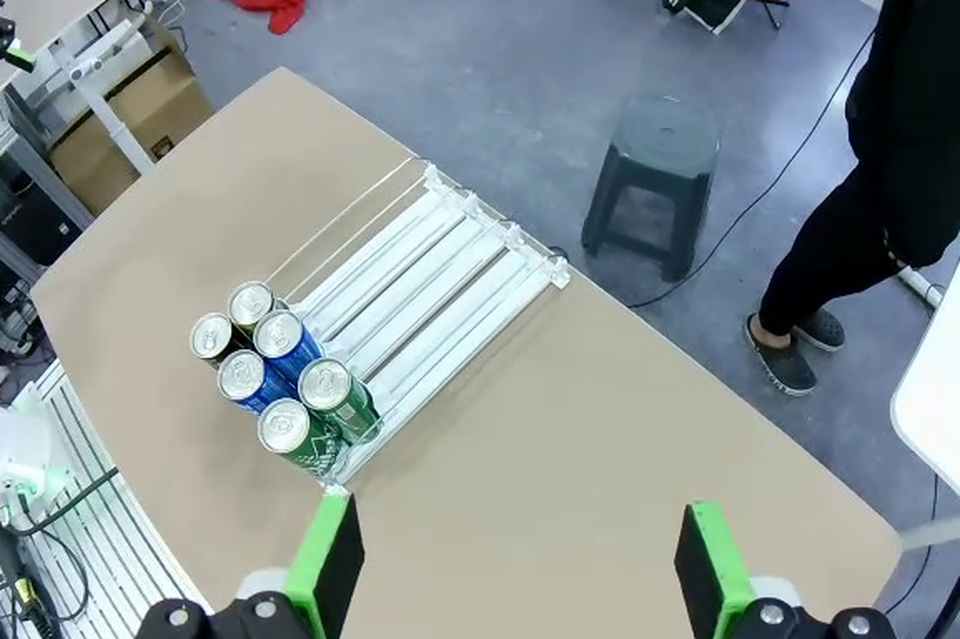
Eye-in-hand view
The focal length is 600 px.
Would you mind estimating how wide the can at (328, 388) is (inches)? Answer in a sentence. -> It measures about 1.9 inches.
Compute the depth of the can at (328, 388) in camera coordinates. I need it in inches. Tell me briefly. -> Estimated at 21.0 inches.
